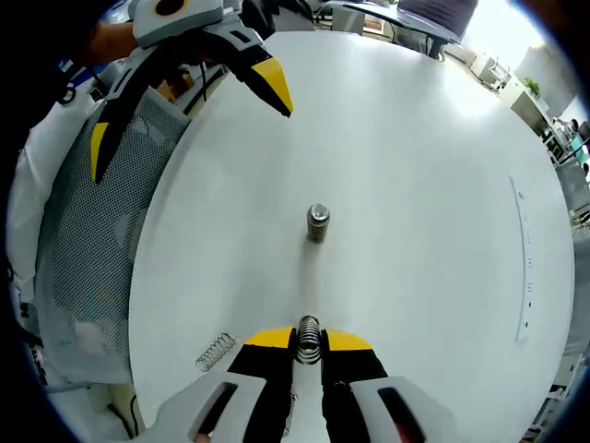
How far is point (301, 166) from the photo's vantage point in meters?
0.20

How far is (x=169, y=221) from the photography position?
191 millimetres

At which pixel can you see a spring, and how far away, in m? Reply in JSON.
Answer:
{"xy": [310, 339], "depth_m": 0.099}

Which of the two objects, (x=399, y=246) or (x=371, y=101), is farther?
(x=371, y=101)

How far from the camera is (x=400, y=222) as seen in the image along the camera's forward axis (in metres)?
0.18

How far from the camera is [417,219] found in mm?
182

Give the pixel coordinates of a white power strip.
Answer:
(528,267)

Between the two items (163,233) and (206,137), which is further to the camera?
(206,137)

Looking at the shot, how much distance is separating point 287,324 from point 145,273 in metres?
0.18

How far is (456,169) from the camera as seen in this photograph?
197mm

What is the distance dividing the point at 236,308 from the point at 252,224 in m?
0.08

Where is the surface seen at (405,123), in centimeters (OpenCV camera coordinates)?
(14.3, -16.0, 21.7)

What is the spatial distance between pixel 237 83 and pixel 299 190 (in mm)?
260

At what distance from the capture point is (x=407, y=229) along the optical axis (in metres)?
0.18

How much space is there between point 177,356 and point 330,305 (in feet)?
0.59

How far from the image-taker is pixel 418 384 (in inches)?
5.40

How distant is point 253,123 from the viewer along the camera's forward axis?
0.22 metres

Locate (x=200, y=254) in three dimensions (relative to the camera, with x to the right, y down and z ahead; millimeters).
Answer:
(-107, 19, 180)

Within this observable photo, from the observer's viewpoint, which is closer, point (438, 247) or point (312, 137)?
point (438, 247)
